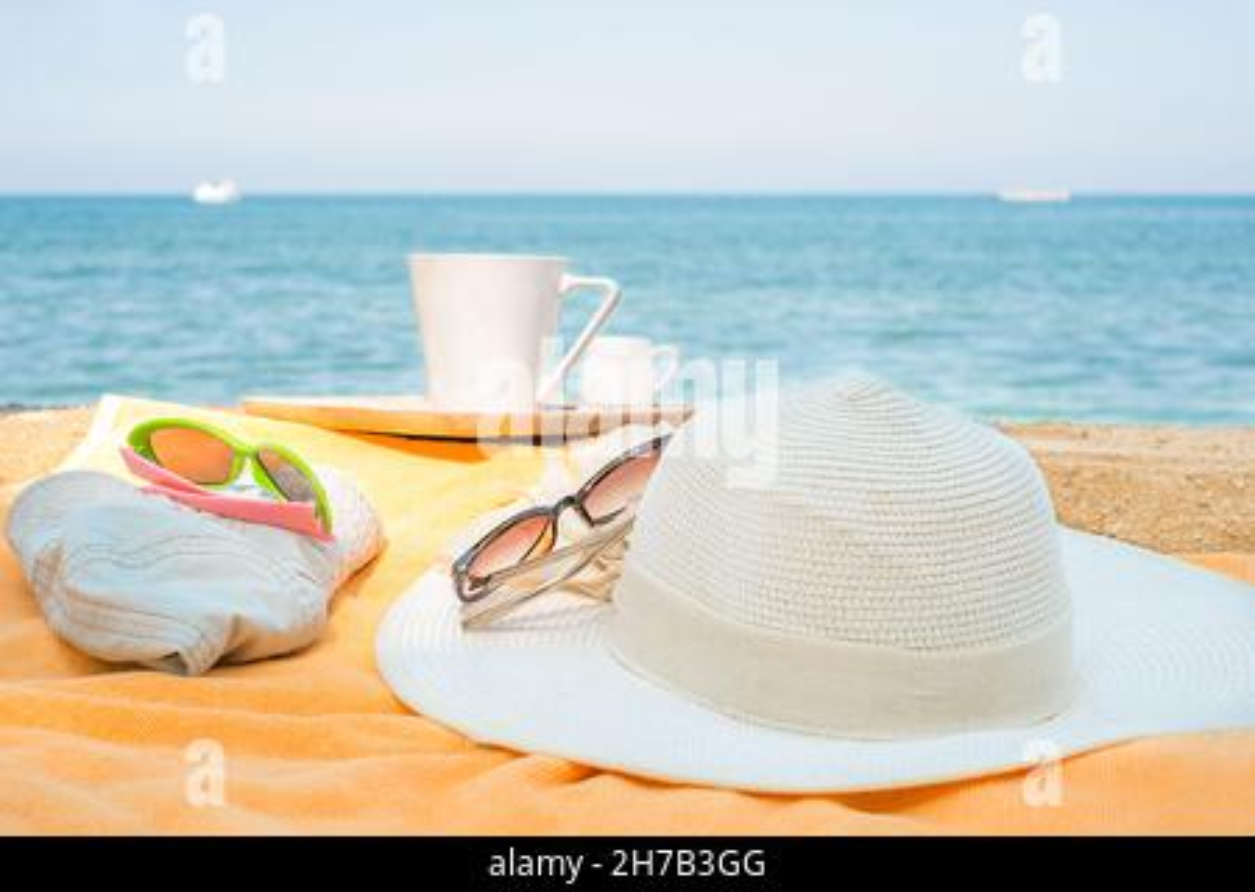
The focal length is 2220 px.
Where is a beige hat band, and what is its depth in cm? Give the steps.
Position in the image: (835, 673)
Opposite edges: (612, 645), (1063, 701)
Size in the image = √((1063 − 612)² + (701 − 645)²) = 454 px
Physical size ≈ 19.2 cm
Distance = focal length × physical size / size in the image = 2220 × 19.2 / 454 = 93.9 cm
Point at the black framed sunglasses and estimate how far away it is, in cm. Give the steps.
Position in the image: (539, 533)
Opposite edges: (458, 597), (667, 439)
Size in the image = √((667 − 458)² + (597 − 439)²) = 262 px
Physical size ≈ 12.9 cm
Distance = focal length × physical size / size in the image = 2220 × 12.9 / 262 = 109.3 cm
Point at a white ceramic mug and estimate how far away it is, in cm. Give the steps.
Position in the image: (497, 324)
Opposite edges: (422, 338), (617, 302)
Size in the image = √((617 − 422)² + (338 − 302)²) = 198 px
Physical size ≈ 13.2 cm
Distance = focal length × physical size / size in the image = 2220 × 13.2 / 198 = 148.0 cm
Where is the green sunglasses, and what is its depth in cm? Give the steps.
Position in the image: (227, 461)
Opposite edges: (132, 430), (324, 491)
Size in the image = √((324 − 132)² + (491 − 430)²) = 201 px
Physical size ≈ 11.0 cm
Distance = focal length × physical size / size in the image = 2220 × 11.0 / 201 = 121.5 cm
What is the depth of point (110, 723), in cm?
96.4
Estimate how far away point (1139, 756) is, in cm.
90.2
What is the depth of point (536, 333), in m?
1.49
